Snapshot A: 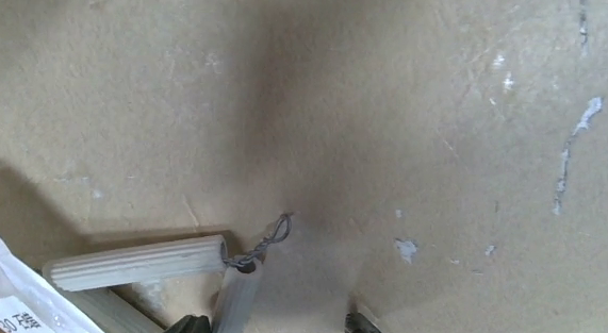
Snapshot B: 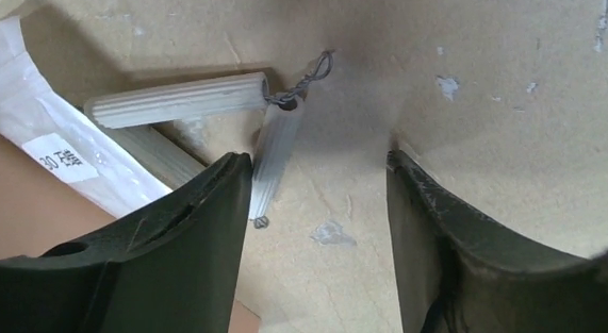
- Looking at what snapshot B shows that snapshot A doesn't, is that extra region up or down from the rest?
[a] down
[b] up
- a
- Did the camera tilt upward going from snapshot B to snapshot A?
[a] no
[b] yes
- b
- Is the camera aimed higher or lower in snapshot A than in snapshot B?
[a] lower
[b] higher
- b
